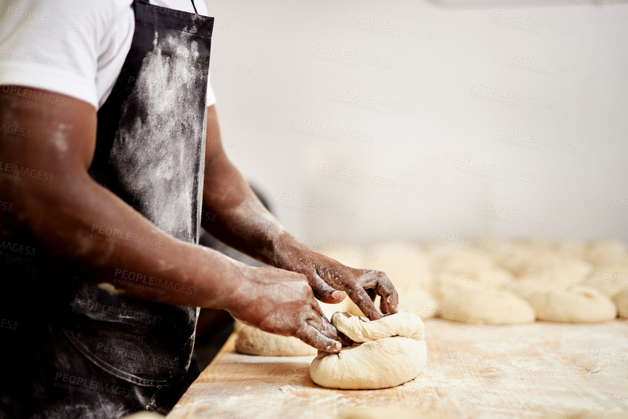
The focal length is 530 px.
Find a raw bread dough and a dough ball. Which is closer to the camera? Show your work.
Raw bread dough: pixel (279, 341), depth ~ 95.0 cm
Dough ball: pixel (373, 353), depth ~ 75.5 cm
Compare the depths: 75.5 < 95.0
Closer to the camera: dough ball
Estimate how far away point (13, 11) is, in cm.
56.1
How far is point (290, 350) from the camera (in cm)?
94.2
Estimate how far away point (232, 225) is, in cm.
86.6
